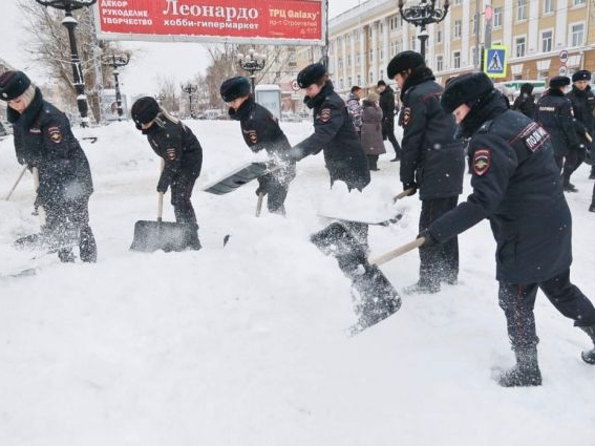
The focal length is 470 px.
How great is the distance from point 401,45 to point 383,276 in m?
49.3

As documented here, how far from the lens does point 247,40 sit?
54.6ft

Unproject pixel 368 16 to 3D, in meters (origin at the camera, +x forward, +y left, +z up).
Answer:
(50.91, -7.79, 22.56)

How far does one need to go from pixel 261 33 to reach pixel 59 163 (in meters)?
14.5

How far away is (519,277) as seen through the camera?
214cm

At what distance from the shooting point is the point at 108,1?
47.7 feet

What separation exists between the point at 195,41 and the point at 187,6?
109 cm

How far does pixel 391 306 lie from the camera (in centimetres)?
238

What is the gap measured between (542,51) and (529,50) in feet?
3.38

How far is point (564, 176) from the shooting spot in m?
6.78

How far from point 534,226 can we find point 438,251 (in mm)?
1465

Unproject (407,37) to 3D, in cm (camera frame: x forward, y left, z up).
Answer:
(4553, -1078, 1816)

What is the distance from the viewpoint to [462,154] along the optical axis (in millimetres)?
3358

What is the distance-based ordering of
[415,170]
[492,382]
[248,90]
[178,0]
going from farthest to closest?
[178,0], [248,90], [415,170], [492,382]

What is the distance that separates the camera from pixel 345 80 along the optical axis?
59601 mm

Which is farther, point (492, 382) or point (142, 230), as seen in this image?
point (142, 230)

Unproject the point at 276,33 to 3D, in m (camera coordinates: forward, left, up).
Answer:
(16.99, 0.76, 6.89)

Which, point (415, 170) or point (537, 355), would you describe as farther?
point (415, 170)

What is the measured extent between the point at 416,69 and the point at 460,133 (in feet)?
3.85

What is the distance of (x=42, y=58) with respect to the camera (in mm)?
27718

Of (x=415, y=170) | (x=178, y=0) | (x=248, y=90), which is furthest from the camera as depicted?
(x=178, y=0)

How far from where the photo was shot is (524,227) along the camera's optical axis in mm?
2092
